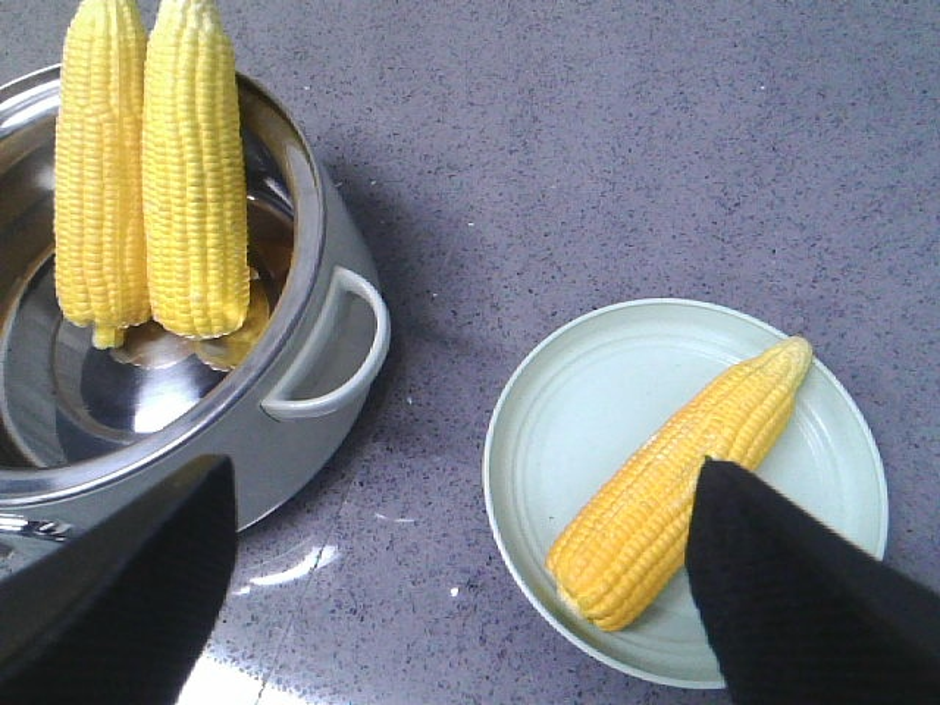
Input: lateral delta fingertips to the corn at <619, 554>
[1] right: 7 cm [2] left: 7 cm
Output: [1] right: 7 cm
Input: if the hand moves 40 cm straight ahead, does it still fall short of the pot
[1] Yes [2] No
Output: [2] No
Input: In gripper-forward terms, how far away is the white plate from the tips?
[1] 51 cm [2] 27 cm
Output: [2] 27 cm
Input: From the wrist camera, does the pot show up left or right of the gripper?
[1] left [2] right
Output: [1] left
Input: How far forward must the end effector still travel before its fingertips draw level with the corn at <619, 554>?
[1] 17 cm [2] 11 cm
Output: [1] 17 cm
Input: Which side would I find the white plate on relative to my fingers, left or right?
[1] right [2] left
Output: [1] right
Input: up or down, tool frame, gripper line to the corn at <619, 554>, how far
[1] down: 14 cm [2] up: 14 cm
Output: [1] down: 14 cm
